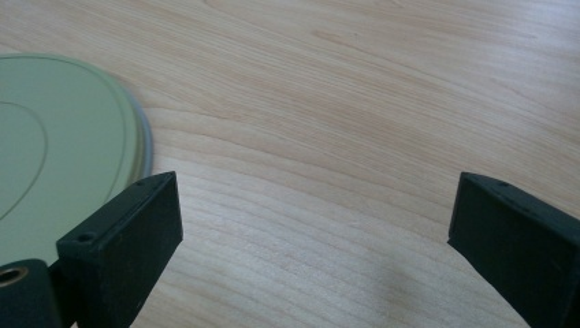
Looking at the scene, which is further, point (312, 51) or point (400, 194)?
point (312, 51)

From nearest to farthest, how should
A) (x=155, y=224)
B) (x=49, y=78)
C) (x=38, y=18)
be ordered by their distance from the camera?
(x=155, y=224)
(x=49, y=78)
(x=38, y=18)

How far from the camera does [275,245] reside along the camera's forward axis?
0.418 feet

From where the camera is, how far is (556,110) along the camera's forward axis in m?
0.17

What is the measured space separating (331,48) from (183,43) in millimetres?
98

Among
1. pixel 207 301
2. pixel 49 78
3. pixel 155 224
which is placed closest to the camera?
pixel 155 224

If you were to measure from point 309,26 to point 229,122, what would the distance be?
9.9 centimetres

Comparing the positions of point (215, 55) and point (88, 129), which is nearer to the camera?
point (88, 129)

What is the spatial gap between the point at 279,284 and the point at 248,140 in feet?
0.24

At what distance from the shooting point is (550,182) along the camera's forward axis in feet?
0.47

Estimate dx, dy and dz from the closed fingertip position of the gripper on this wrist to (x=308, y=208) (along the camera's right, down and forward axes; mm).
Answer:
(0, 14, 24)

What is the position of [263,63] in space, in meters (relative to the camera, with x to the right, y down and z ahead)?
(-0.017, -0.063, 0.187)

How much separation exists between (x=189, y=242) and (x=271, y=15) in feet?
0.55

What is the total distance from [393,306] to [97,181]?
13.3cm

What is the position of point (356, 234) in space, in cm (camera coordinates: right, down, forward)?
(2.9, 3.1, 13.0)

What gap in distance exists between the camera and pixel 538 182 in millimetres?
144

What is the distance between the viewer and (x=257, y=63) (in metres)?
0.19

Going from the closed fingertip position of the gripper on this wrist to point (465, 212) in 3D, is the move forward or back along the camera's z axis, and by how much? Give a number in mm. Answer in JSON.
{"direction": "back", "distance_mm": 29}

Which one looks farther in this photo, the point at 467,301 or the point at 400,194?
the point at 400,194

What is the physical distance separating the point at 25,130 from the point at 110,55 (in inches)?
2.94

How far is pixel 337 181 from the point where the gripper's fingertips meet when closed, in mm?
35

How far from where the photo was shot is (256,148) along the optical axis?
15.3cm

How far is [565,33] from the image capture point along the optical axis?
0.21 m

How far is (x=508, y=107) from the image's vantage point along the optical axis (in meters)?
0.17

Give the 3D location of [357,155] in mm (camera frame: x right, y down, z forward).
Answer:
(35, -4, 152)

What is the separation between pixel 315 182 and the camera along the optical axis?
0.470 ft

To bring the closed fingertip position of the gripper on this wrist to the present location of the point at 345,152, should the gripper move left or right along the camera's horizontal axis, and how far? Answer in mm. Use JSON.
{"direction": "right", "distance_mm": 20}
